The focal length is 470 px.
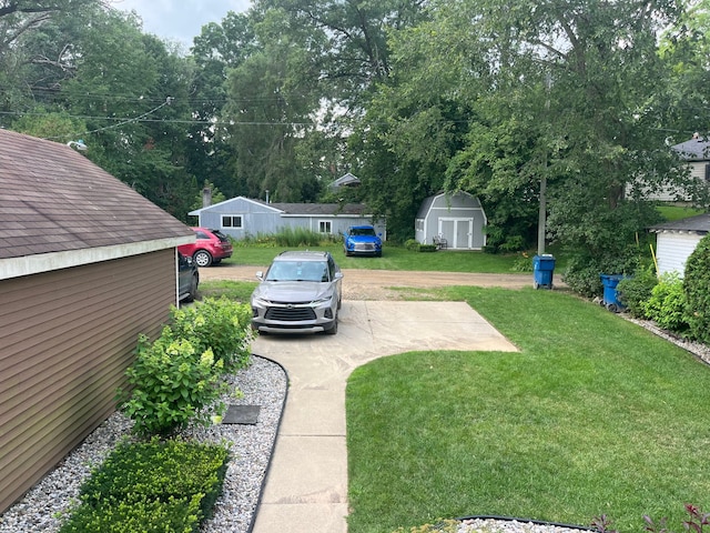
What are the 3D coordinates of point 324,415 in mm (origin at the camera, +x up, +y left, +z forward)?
(-1776, 363, 5605)

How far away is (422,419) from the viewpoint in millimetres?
5418

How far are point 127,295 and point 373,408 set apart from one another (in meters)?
3.33

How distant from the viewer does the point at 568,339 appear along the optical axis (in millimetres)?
9055

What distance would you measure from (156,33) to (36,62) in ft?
45.4

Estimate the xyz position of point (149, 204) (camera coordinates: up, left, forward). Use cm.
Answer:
(105, 350, 802)

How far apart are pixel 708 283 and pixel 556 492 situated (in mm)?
5687

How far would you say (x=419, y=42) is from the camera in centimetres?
1839

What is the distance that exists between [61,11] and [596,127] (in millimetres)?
28255

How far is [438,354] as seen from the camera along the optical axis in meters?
7.97

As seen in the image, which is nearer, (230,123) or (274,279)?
(274,279)

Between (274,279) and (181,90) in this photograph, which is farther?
(181,90)

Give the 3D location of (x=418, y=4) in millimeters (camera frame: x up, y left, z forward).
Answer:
(15282, -3731, 27547)

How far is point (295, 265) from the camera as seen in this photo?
1005 cm

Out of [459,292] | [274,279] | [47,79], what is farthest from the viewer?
[47,79]

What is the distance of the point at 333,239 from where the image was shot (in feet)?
100

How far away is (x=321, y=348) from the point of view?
8367 millimetres

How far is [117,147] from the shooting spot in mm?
32188

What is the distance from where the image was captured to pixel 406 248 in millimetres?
28875

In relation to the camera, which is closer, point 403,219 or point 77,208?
point 77,208

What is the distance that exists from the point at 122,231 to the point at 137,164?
104 feet

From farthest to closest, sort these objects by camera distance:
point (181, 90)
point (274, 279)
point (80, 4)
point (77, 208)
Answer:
point (181, 90) → point (80, 4) → point (274, 279) → point (77, 208)

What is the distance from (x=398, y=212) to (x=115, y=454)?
2724cm
